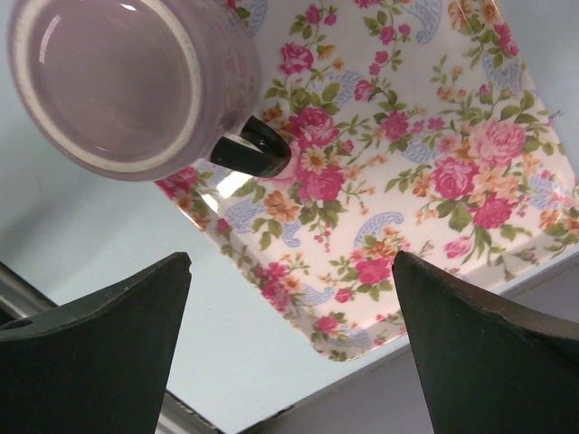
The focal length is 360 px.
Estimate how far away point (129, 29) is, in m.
0.125
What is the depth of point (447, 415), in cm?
9.9
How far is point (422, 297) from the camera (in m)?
0.116
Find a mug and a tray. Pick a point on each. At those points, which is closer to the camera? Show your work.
Mug: at (141, 88), depth ≈ 13.3 cm
Tray: at (404, 103), depth ≈ 21.6 cm
Depths: 13.3 < 21.6
Answer: mug
